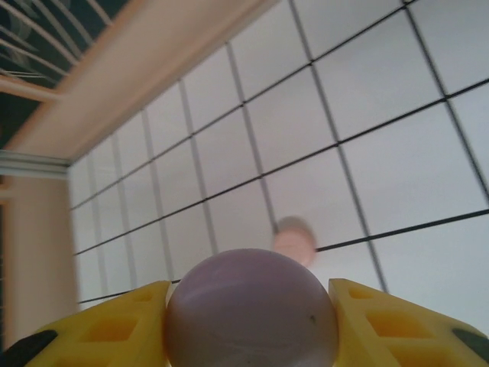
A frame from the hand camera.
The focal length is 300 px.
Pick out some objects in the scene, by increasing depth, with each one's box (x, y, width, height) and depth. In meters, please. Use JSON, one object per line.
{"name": "pink round object", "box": [165, 249, 173, 118], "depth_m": 0.077}
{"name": "pink round object", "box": [274, 228, 42, 39], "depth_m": 0.316}

